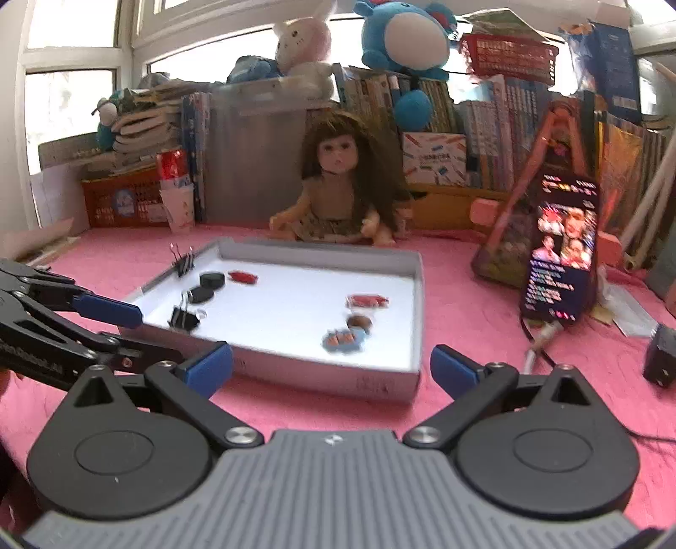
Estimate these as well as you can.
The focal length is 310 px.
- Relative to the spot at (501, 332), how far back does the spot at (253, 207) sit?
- The spot at (253, 207) is farther by 33.7 centimeters.
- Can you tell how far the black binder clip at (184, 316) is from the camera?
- 29.5 centimeters from the camera.
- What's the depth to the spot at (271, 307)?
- Close to 34.4 centimeters.
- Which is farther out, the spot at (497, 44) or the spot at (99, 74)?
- I'd go with the spot at (99, 74).
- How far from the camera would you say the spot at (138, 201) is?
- I'd say 66.2 centimeters.
